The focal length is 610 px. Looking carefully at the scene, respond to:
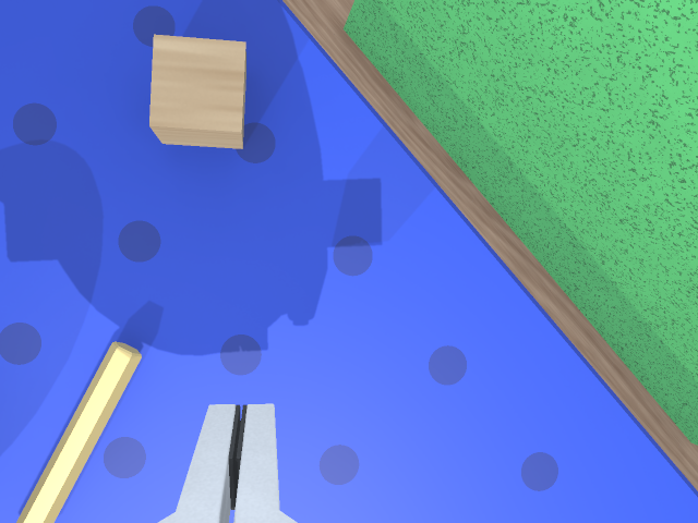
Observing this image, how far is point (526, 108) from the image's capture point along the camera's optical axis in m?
0.77

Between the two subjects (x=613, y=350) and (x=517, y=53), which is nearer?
(x=517, y=53)

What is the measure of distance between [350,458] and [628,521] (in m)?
0.10

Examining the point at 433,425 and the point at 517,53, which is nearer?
the point at 433,425

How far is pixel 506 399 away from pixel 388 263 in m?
0.06

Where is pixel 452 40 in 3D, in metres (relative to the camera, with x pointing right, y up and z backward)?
(0.132, 0.286, -0.796)

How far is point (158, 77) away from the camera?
16.1 centimetres

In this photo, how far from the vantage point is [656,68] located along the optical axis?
1.835 ft

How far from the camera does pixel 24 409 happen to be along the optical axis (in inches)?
7.04

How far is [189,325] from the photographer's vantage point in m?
0.19

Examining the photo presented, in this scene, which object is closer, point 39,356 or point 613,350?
point 39,356

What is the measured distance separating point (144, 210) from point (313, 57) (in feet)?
0.24

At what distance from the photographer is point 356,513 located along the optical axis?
0.640ft

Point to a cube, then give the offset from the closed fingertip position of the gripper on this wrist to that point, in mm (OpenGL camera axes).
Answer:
(199, 92), offset (-14, 89, -10)

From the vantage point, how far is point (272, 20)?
0.19 metres

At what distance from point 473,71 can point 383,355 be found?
69.0 cm

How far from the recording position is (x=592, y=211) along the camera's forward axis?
32.63 inches

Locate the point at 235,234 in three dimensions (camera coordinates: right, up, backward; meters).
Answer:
(-0.036, 0.008, -0.189)
